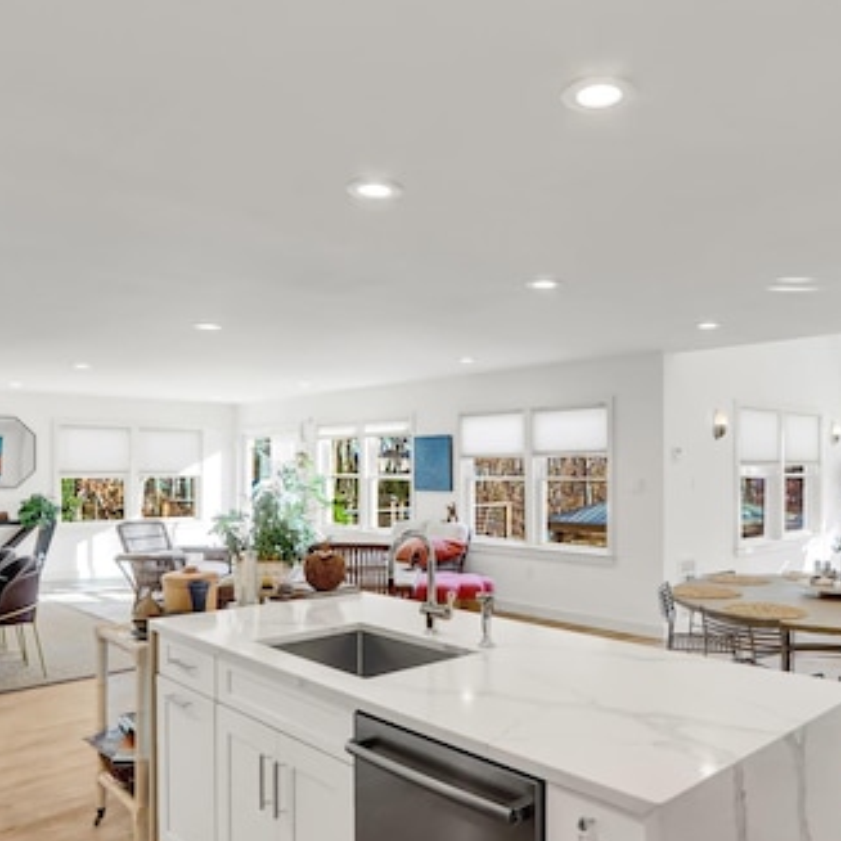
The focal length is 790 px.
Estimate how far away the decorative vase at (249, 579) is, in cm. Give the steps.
Opposite edges: (246, 552), (248, 605)
Physical span ≈ 21.4 cm
Span in the image = √((248 - 246)² + (605 - 552)²) = 53 px
Depth = focal length × physical span / span in the image = 790 × 21.4 / 53 = 319.0 cm
